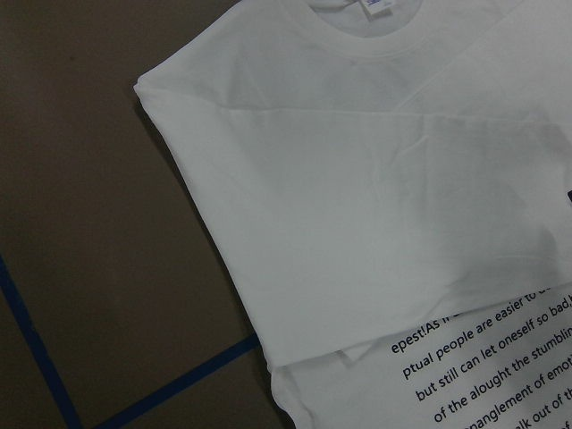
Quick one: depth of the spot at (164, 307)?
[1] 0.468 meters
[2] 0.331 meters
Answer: [2]
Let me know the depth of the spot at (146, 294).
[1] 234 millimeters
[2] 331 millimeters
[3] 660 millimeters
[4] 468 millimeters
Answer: [2]
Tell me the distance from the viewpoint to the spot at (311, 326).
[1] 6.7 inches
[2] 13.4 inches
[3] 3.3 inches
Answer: [2]
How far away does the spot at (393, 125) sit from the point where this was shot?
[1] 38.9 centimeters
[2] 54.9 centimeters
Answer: [1]
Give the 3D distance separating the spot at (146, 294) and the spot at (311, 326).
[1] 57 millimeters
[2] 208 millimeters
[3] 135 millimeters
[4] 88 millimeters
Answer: [3]
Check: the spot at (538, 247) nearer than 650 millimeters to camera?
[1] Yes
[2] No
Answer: [1]
